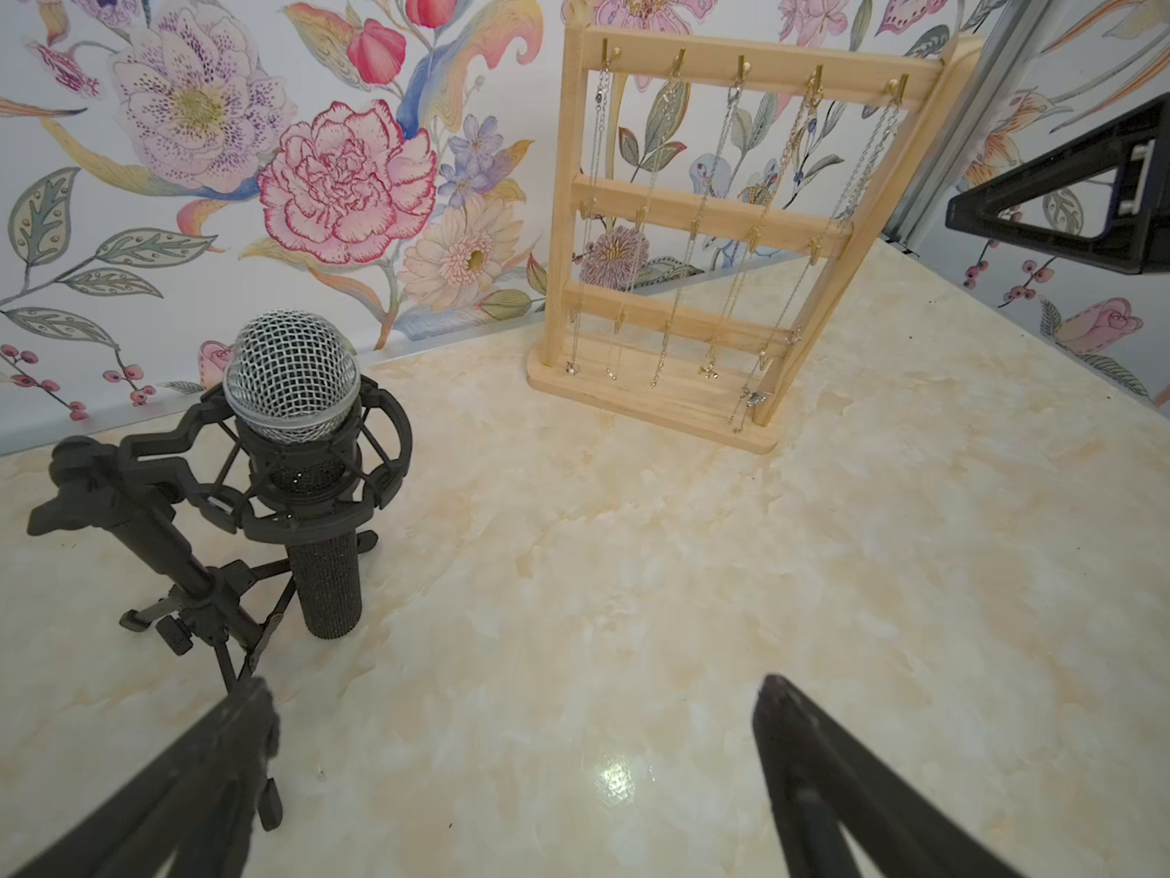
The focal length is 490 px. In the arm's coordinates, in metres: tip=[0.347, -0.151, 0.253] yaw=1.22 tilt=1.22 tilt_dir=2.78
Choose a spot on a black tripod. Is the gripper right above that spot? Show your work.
Black tripod: pixel (205, 603)
Spot straight below the gripper: (514, 844)
Error right in the picture ≈ -0.165 m
Error up in the picture ≈ 0.089 m
Picture right, in the arm's axes = (cos(yaw), sin(yaw)) = (cos(1.22), sin(1.22)) = (0.344, 0.939)
Picture up, in the arm's axes = (-sin(yaw), cos(yaw)) = (-0.939, 0.344)
Move = error right × picture right + error up × picture up = -0.165 × (0.344, 0.939) + 0.089 × (-0.939, 0.344) = (-0.140, -0.124) m
Target = tip + move = (0.347, -0.151) + (-0.140, -0.124) = (0.207, -0.275) m
Distance to move = √((-0.140)² + (-0.124)²) = 0.187 m
Lined up (within 0.02 m)? 0.187 ≥ 0.02, so no
